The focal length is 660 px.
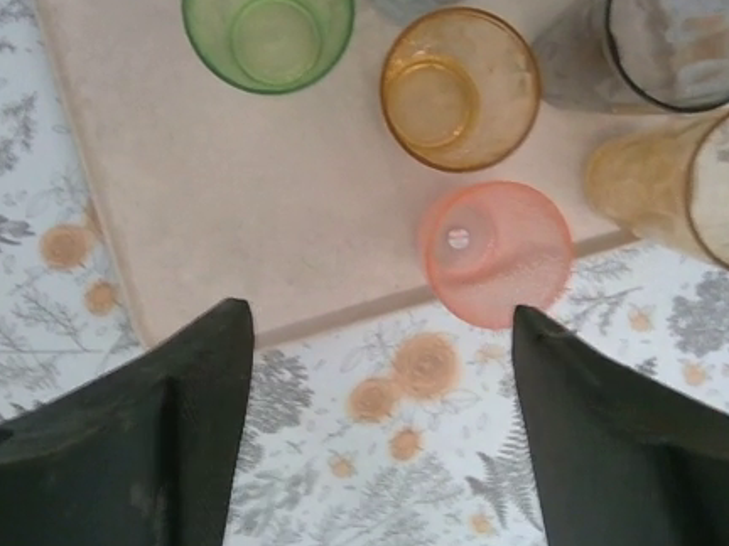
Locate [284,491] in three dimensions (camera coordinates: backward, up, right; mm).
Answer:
(-454, -146, -54)

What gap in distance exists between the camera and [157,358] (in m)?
0.107

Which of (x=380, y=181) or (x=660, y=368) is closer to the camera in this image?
(x=380, y=181)

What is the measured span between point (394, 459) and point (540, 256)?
0.180 metres

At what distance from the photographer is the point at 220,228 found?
41.9 centimetres

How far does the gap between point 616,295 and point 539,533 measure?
17.8cm

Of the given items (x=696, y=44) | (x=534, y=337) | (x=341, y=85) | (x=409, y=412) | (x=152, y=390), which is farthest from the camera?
(x=409, y=412)

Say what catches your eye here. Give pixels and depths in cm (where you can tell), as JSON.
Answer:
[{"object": "salmon glass", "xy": [495, 251]}, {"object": "pale pink tray", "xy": [188, 189], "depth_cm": 41.3}]

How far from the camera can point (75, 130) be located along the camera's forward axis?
1.288ft

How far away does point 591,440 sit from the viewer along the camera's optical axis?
0.092 metres

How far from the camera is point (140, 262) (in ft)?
1.371

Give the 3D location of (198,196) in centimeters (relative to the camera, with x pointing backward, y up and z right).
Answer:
(-41.4, 4.8, -10.4)

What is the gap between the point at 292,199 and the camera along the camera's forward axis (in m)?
0.420

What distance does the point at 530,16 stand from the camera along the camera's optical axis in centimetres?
41.6

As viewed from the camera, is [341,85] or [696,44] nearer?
[696,44]

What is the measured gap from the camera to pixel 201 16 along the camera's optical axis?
337 mm

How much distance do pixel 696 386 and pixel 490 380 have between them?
0.152m
